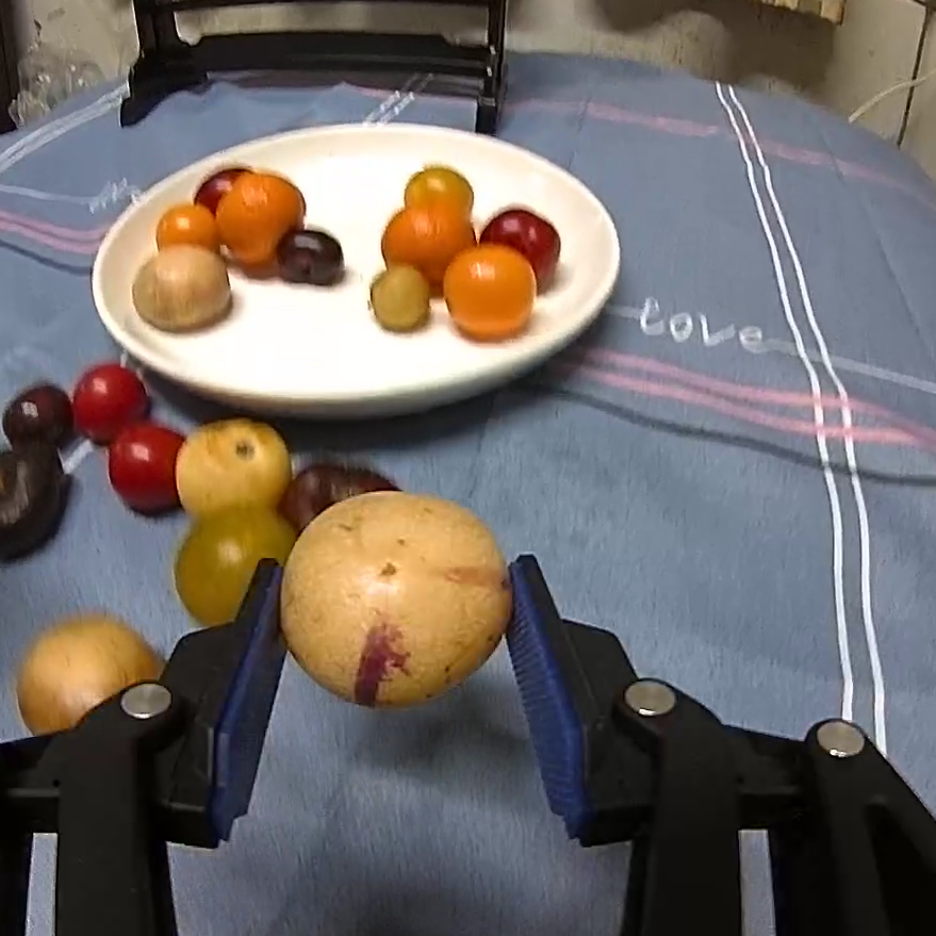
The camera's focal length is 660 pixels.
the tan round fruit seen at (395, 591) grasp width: 0.039 metres.
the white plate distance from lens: 0.282 metres.
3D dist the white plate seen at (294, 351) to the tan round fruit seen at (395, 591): 0.195 metres.
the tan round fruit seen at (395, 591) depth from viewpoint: 0.100 metres.
